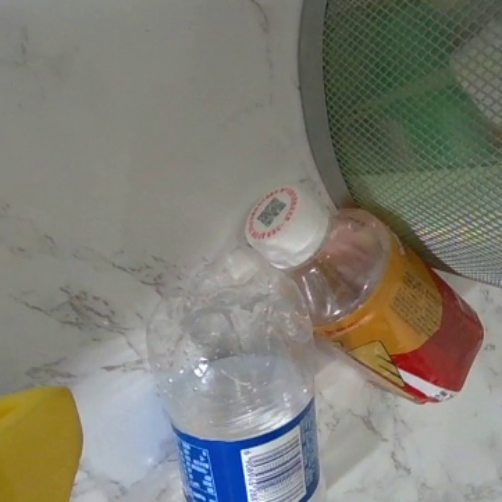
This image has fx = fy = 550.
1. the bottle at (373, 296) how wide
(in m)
0.050 meters.
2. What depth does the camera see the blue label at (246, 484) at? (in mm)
194 millimeters.
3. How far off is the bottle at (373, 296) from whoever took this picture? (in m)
0.215 meters.
